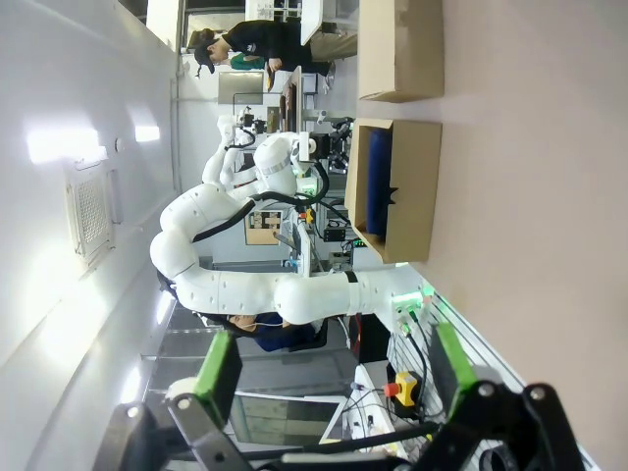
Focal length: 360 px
How far does the camera sit from the closed box at column 401, row 50? Use a full sentence. Answer: From the lens, the closed box at column 401, row 50 is about 48 cm away.
Determine whether the spot at pixel column 497, row 276 is positioned at a distance of less than 20 cm from the camera. Answer: No.
The spot at pixel column 29, row 91 or the spot at pixel column 171, row 239: which one is nearer the camera? Use a full sentence. Answer: Between the spot at pixel column 171, row 239 and the spot at pixel column 29, row 91, the nearer to the camera turns out to be the spot at pixel column 171, row 239.
